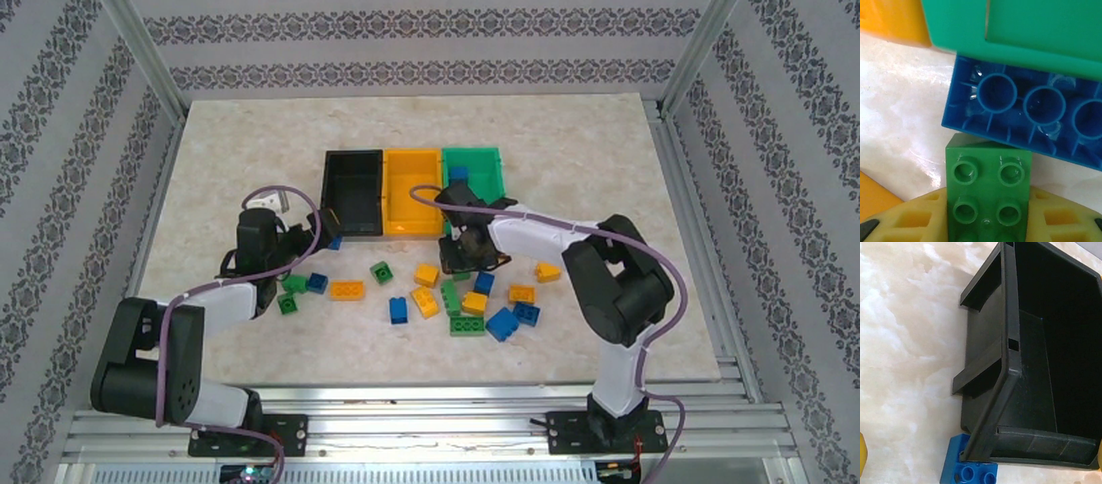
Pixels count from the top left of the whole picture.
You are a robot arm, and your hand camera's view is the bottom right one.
Query: Along the approach axis only, how far from the fingertips to the small blue lego near (969, 475)? A rough figure will do.
Result: 3 centimetres
Query: Would the tool's pointing direction hit within 4 centimetres of the small blue lego near (969, 475)? Write 1 for yes and 0 for no.
Result: 0
Query: How long is a straight line from the fingertips to the black bin near (1049, 334)? A rough figure will do.
Result: 20 centimetres
